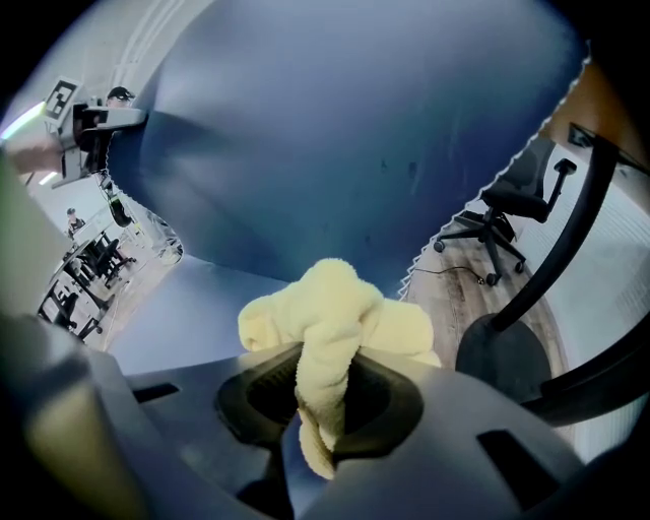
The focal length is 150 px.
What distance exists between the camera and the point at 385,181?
7.4cm

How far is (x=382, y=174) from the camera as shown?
0.237 ft

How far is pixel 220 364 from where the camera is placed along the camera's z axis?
0.191ft

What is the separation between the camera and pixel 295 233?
0.385 ft

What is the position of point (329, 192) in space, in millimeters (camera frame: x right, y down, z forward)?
(3, -45, 88)

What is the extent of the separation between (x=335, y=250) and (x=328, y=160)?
62 mm

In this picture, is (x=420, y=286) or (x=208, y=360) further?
(x=420, y=286)

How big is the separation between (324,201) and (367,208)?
0.089 feet

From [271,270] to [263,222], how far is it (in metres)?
0.056

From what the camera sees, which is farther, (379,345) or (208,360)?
(208,360)

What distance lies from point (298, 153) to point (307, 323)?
96 millimetres

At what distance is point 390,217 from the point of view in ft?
0.284

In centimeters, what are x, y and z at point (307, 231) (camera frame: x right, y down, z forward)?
(-1.3, -2.6, 11.2)

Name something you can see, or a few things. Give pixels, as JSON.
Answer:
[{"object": "fluffy yellow cloth", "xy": [329, 306]}]

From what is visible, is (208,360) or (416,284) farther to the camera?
(416,284)

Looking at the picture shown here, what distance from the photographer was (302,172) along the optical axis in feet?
0.278

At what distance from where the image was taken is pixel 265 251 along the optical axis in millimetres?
142

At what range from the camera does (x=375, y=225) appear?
3.67 inches
